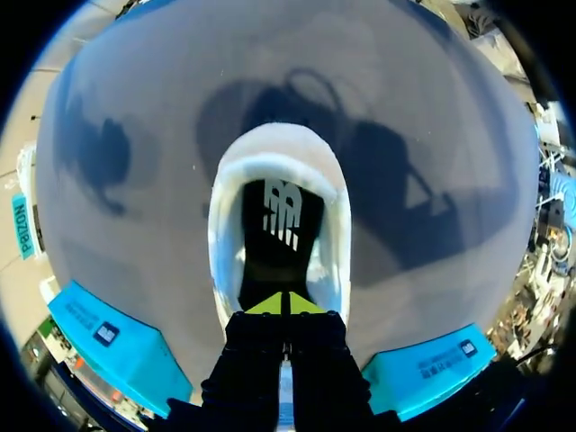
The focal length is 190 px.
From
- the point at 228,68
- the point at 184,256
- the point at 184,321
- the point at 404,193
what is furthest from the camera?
the point at 184,321

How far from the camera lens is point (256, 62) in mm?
142

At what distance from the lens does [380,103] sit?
15.2cm

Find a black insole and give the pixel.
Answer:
(281, 229)

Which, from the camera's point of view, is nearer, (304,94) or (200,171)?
(304,94)

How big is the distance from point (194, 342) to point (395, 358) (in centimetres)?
36.9

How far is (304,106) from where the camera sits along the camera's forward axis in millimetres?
157

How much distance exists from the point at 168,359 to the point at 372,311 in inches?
15.81

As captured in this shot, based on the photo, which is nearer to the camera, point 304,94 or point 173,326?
point 304,94

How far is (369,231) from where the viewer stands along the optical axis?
0.19 m

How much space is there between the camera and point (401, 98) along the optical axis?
0.486 feet

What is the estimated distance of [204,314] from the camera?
0.759 feet

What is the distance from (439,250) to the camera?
0.656ft

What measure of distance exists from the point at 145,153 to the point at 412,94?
317mm

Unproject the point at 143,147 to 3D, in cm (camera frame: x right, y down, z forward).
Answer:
(-16.9, -8.7, 16.6)

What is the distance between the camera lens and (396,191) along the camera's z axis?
179 millimetres

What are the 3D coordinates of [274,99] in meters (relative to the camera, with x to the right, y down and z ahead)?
(-0.011, -0.116, 0.156)

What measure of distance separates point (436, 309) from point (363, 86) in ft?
1.19
